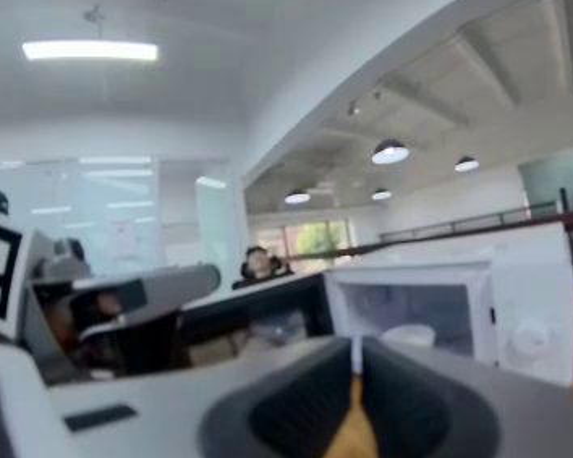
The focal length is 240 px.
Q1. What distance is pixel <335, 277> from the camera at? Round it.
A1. 0.5 m

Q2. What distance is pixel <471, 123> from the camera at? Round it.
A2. 4.1 m

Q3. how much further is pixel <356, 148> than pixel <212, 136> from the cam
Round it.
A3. 1.9 m

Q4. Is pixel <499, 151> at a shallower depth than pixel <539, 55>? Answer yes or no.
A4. No

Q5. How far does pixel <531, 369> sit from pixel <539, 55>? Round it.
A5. 4.8 m

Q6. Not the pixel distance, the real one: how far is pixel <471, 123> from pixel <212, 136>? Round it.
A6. 5.2 m

